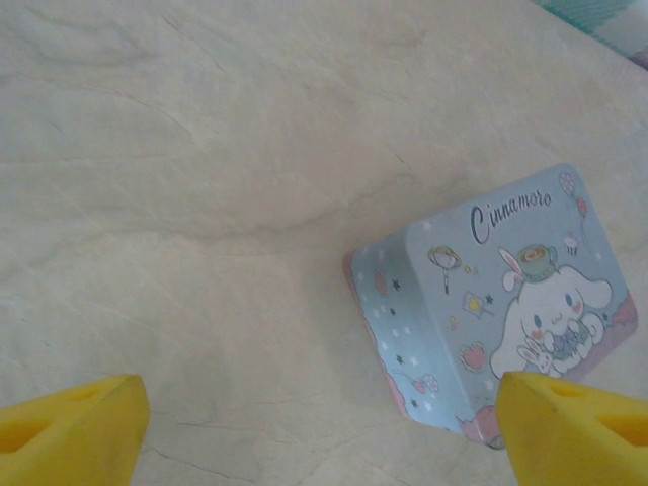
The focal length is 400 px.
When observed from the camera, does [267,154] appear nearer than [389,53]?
Yes

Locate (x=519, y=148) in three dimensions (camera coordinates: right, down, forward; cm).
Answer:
(19.7, -9.4, 38.6)

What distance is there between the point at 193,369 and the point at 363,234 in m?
0.145

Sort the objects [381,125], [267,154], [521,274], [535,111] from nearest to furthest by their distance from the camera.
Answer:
1. [521,274]
2. [267,154]
3. [381,125]
4. [535,111]

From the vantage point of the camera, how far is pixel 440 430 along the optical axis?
11.02 inches

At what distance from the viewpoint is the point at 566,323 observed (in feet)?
0.811

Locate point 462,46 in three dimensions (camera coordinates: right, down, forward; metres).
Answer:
(0.140, -0.193, 0.384)

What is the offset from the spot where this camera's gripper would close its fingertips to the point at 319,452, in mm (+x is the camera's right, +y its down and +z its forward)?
(0, 92, 149)

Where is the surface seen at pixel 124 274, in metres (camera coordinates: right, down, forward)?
(-0.107, 0.017, 0.218)

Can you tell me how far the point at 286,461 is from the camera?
23.2 cm

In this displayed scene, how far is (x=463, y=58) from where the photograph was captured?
380 mm

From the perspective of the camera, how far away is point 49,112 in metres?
0.220

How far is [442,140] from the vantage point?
34.4cm

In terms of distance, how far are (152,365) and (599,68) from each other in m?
0.589

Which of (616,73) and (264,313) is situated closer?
(264,313)

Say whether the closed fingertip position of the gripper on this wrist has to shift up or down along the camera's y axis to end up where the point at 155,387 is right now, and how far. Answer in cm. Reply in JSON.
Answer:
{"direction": "down", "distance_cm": 4.2}

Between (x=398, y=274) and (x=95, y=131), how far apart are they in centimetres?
19.2

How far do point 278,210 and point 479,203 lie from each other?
0.126 meters

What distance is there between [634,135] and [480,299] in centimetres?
43.3

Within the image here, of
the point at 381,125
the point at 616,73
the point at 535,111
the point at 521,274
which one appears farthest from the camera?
the point at 616,73

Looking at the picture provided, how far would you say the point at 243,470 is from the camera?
0.221m

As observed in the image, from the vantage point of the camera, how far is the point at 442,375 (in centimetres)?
21.5

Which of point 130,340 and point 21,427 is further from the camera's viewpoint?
point 130,340

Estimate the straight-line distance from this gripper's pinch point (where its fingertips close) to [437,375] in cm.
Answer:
14.7

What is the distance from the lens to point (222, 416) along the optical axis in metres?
0.223

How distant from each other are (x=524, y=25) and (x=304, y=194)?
14.05 inches

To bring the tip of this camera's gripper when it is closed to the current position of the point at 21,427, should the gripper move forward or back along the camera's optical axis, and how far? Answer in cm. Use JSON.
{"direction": "back", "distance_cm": 2.3}
